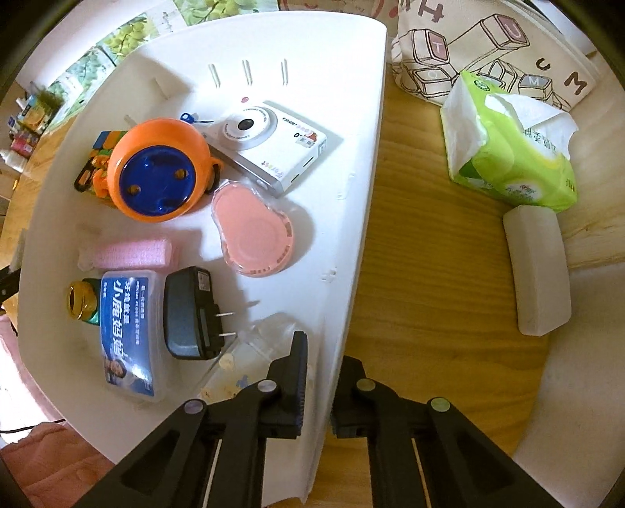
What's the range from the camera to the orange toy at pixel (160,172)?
That's 4.7 inches.
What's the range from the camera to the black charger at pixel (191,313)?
That's 5.2 inches.
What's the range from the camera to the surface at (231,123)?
That's 5.9 inches.
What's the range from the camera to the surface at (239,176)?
That's 6.3 inches.
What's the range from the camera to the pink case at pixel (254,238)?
That's 5.8 inches.
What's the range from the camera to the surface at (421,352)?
That's 6.0 inches.
